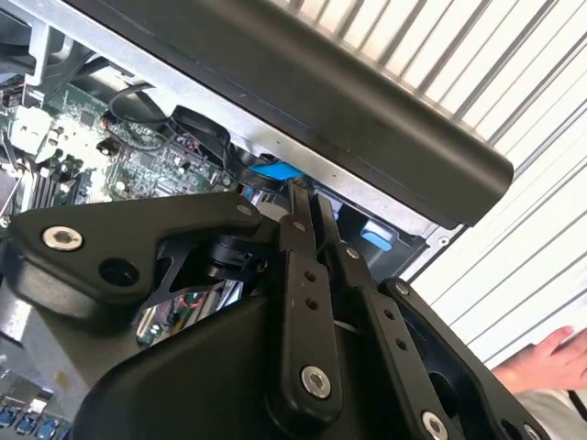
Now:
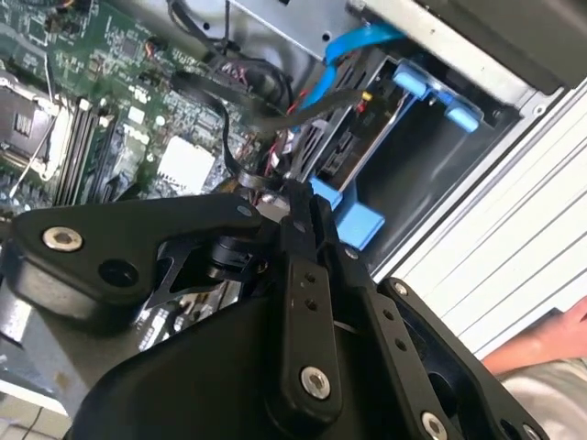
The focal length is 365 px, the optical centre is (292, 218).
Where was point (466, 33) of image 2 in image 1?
[366, 178]
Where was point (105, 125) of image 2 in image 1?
[65, 190]
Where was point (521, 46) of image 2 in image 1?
[418, 191]
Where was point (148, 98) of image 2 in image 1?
[108, 164]
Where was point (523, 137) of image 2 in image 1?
[434, 259]
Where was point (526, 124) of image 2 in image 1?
[433, 251]
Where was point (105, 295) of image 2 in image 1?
on the gripper
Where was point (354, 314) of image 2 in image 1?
on the gripper
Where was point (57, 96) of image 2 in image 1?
[20, 160]
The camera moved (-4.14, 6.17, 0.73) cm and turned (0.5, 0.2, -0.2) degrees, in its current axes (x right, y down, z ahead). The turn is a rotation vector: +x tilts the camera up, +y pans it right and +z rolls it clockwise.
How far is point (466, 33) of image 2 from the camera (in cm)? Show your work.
In image 1: (366, 178)
Lens distortion: small
Without the rotation = (366, 178) rotated by (-0.5, -0.2, 0.2) degrees = (365, 182)
Parallax in y = 182 - 33 = 149 px
Pixels from centre = 182 - 218 = -36 px
Depth = (focal length * move down - pixels from centre * move ahead) / parallax = (365 * 6.17 - (-36) * 0.73) / 149 = (2252.05 - (-26.28)) / 149 = 2278.33 / 149 = 15.3 cm
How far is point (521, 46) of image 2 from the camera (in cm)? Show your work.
In image 1: (418, 191)
Lens distortion: small
Without the rotation = (418, 191) rotated by (-0.5, -0.2, 0.2) degrees = (417, 195)
Parallax in y = 195 - 46 = 149 px
Pixels from centre = 195 - 218 = -23 px
Depth = (focal length * move down - pixels from centre * move ahead) / parallax = (365 * 6.17 - (-23) * 0.73) / 149 = (2252.05 - (-16.79)) / 149 = 2268.84 / 149 = 15.2 cm
